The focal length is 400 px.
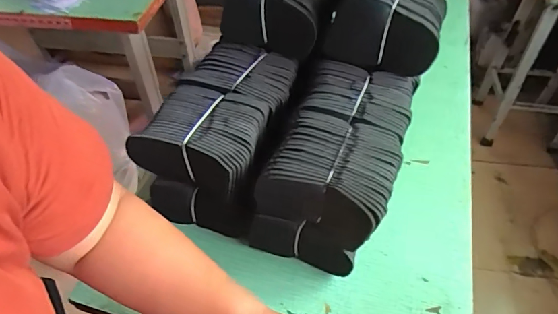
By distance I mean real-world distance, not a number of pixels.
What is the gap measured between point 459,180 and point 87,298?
1.952ft

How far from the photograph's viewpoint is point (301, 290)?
21.84 inches

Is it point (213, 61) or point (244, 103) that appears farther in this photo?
point (213, 61)

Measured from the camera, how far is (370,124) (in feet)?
1.67

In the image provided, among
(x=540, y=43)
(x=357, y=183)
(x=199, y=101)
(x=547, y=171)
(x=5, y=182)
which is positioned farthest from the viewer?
(x=547, y=171)

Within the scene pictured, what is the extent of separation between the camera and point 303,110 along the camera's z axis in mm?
522

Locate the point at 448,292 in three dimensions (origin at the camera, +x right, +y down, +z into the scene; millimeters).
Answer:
(231, 184, 548)

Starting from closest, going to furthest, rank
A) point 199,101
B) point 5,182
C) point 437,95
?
1. point 5,182
2. point 199,101
3. point 437,95

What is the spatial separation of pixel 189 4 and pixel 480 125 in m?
1.52

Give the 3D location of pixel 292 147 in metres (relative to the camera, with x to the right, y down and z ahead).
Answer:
(0.016, -0.012, 0.484)

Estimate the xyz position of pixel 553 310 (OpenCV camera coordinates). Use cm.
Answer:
(85.0, 47.5, 124.5)

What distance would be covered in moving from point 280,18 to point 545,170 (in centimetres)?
148.6

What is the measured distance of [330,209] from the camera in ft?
1.62

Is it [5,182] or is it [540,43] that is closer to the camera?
[5,182]

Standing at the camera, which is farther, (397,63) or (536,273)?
(536,273)

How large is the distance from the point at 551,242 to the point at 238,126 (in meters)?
1.33

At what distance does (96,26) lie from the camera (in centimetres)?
104.4

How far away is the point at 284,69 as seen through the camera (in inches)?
23.36

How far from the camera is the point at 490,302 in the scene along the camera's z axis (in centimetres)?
127.6

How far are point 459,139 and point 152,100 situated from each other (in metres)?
1.26

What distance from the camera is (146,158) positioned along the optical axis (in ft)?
1.71

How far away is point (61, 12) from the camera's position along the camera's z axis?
1.04 metres

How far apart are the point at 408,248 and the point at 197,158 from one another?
0.34 metres
